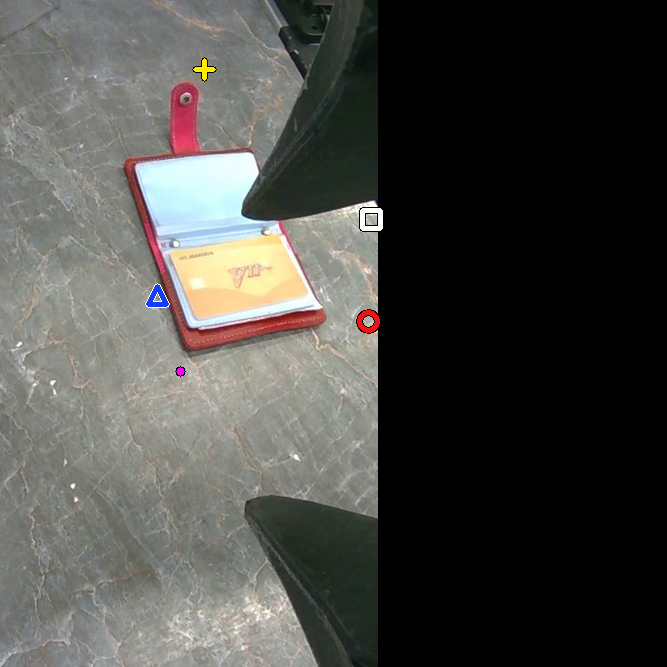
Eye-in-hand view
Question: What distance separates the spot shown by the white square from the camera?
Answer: Approx. 392 mm

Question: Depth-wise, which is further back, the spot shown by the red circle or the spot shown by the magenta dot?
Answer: The spot shown by the red circle

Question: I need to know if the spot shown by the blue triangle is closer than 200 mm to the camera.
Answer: No

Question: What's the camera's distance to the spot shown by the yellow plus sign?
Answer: Approx. 431 mm

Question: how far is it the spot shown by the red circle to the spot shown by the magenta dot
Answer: Approx. 146 mm

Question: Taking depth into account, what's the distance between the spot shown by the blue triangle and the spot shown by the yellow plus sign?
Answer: Approx. 237 mm

